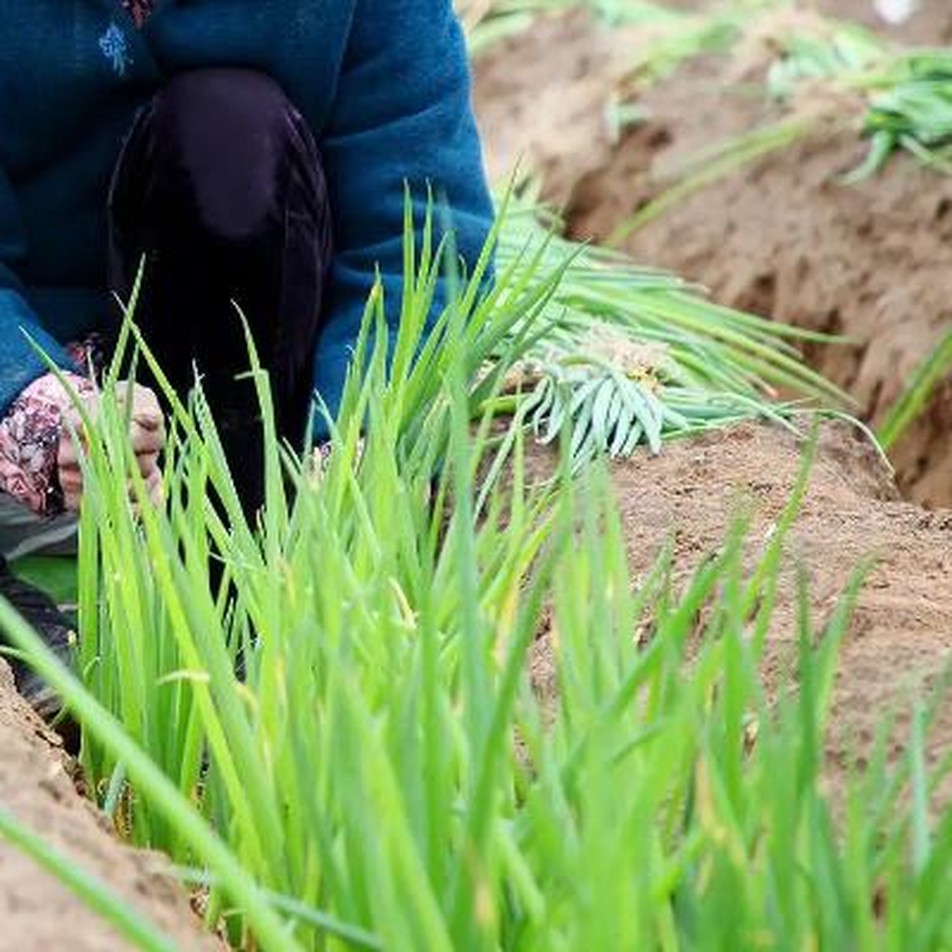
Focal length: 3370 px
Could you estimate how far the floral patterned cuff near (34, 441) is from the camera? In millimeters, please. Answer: 2455 millimeters
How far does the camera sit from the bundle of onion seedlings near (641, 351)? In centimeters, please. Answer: 286.3 centimeters
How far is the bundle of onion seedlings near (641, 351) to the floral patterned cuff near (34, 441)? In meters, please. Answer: 0.644 meters
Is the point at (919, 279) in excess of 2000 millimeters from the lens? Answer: yes
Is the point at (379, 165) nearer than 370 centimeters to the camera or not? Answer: yes
